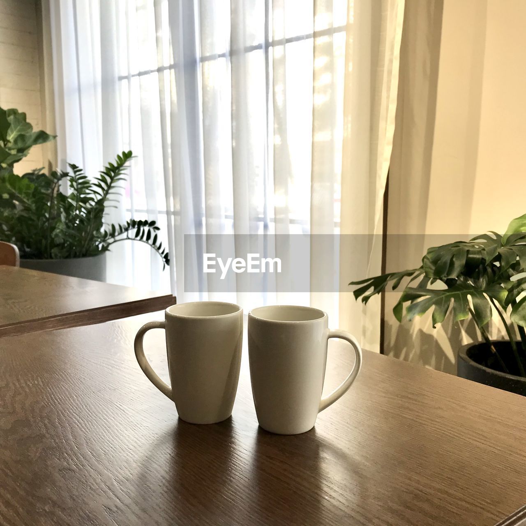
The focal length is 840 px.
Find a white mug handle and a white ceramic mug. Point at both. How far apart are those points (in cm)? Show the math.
White mug handle: pixel (351, 374), depth ≈ 87.2 cm
White ceramic mug: pixel (292, 366), depth ≈ 83.9 cm
Offset in the image plane ≈ 6.3 cm
Depth offset = 87.2 − 83.9 = 3.3 cm
Straight-line distance = √(offset in the image plane² + depth offset²) = √(6.3² + 3.3²) = 7.1 cm
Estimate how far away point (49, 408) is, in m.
0.912
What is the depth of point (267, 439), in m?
0.846
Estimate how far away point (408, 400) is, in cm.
92.6
